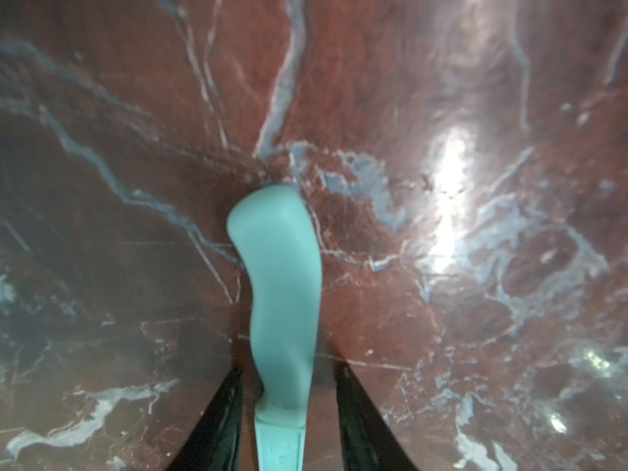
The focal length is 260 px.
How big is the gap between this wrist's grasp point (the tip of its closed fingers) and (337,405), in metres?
0.020

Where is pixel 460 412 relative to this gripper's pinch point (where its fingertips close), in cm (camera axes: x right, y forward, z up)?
(6.7, 1.7, -1.6)

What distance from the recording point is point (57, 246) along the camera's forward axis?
64mm

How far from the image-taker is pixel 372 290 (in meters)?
0.078

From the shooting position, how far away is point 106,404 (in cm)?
10.1

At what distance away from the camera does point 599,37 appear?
5.2 centimetres

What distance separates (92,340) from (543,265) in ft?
0.453

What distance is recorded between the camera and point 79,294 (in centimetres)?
7.2

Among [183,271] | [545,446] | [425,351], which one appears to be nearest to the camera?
[183,271]

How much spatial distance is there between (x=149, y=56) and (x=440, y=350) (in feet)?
0.358

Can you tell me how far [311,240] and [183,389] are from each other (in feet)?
0.265

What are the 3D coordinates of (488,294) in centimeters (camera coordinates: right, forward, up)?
(4.9, 8.2, -1.6)

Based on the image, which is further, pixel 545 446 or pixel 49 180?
pixel 545 446

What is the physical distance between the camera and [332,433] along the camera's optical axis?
0.388ft

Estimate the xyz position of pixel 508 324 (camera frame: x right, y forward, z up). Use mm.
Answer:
(59, 88, -25)

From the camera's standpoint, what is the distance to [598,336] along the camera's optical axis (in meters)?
0.093

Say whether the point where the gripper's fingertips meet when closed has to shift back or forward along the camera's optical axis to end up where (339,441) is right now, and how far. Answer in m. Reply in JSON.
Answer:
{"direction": "forward", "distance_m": 0.026}

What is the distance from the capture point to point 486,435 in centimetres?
12.2

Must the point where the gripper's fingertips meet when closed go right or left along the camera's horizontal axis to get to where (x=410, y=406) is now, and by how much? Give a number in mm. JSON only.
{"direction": "right", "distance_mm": 46}

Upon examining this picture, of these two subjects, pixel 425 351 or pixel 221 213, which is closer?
pixel 221 213

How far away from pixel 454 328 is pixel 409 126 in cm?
6.2

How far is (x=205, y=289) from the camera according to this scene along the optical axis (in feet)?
0.244

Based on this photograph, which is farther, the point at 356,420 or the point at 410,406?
the point at 410,406

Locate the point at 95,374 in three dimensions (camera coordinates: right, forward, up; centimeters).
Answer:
(-8.1, 9.1, -4.8)

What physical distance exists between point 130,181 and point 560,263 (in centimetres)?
11.1

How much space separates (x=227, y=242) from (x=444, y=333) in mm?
72

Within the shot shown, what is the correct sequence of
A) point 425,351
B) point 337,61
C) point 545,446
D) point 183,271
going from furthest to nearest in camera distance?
point 545,446, point 425,351, point 183,271, point 337,61
